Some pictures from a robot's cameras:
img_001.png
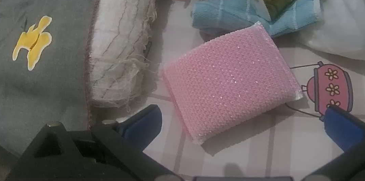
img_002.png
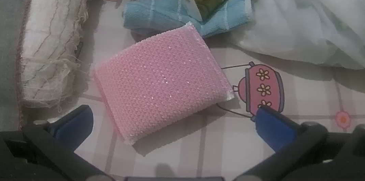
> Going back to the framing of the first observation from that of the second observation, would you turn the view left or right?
left
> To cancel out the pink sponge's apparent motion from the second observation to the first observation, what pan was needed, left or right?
right
